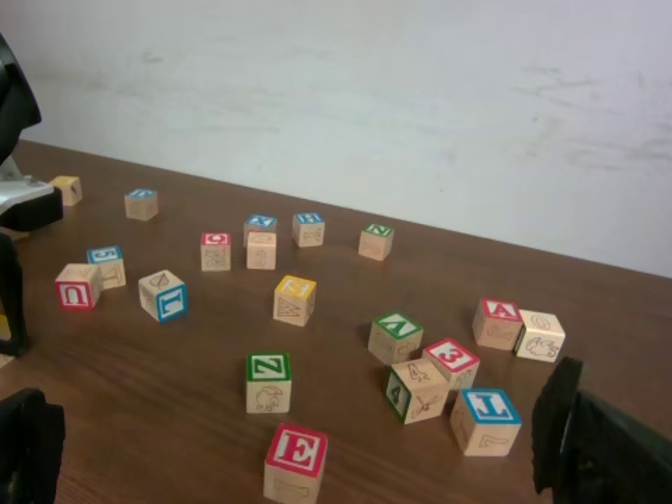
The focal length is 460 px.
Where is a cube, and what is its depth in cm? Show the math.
Pixel: (486, 422)
Edge pixels: (451, 422), (520, 422)
Size in the image = 520 - 451 = 69 px
Physical size ≈ 4.2 cm
Distance = focal length · physical size / size in the image = 460 · 4.2 / 69 = 28.0 cm
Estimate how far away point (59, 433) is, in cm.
9.3
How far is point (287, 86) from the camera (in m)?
0.619
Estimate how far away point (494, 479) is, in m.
0.282
